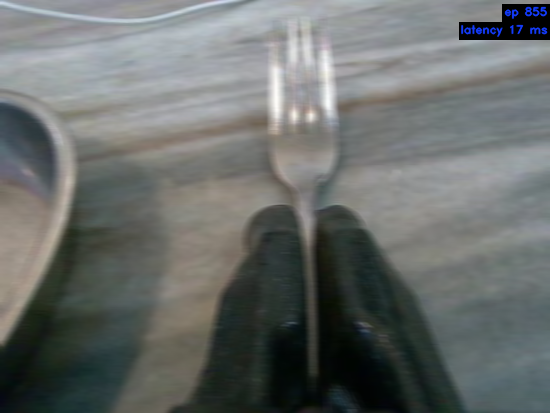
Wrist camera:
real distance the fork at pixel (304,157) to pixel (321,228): 4.2 cm
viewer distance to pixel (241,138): 13.5 cm
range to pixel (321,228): 9.7 cm
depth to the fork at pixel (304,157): 13.1 cm
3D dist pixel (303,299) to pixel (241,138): 8.3 cm
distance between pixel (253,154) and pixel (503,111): 9.3 cm
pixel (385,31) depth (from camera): 17.4 cm
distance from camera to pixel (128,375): 8.6 cm
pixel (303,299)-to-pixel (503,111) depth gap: 6.4 cm
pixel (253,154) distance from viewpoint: 12.9 cm
